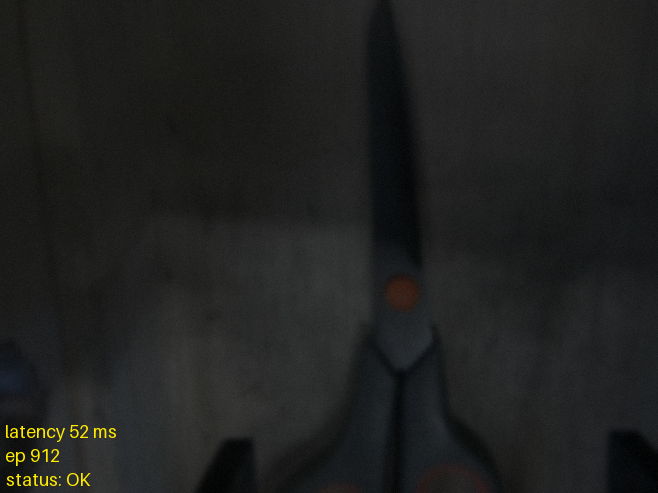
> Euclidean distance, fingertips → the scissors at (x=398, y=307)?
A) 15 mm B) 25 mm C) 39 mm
C
